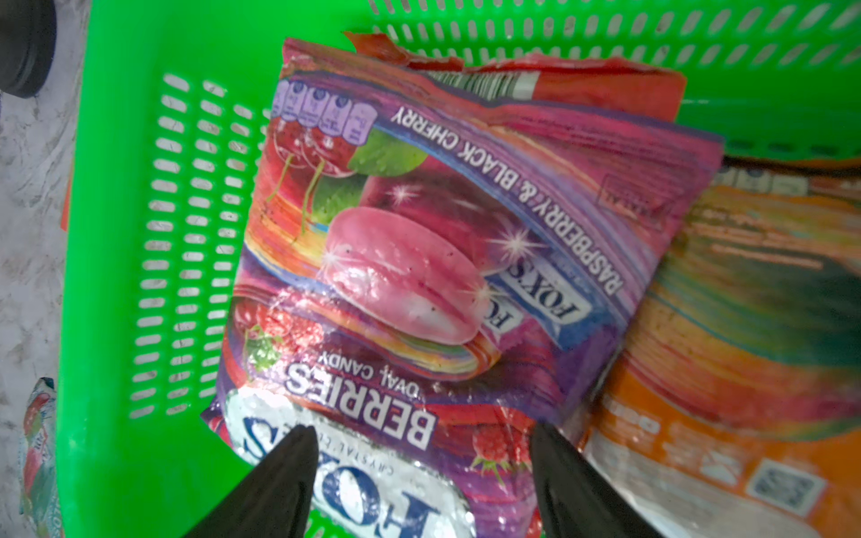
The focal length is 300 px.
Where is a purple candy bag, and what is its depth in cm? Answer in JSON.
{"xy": [419, 233], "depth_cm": 8.1}
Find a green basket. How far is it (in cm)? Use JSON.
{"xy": [116, 233], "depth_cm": 10.4}
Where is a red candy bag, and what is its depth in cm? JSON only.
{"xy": [606, 89], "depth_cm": 8.7}
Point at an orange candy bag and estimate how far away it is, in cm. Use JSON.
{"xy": [745, 325], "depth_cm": 7.3}
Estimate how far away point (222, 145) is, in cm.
12.3
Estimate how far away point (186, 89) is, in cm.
10.9
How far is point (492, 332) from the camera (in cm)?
8.1
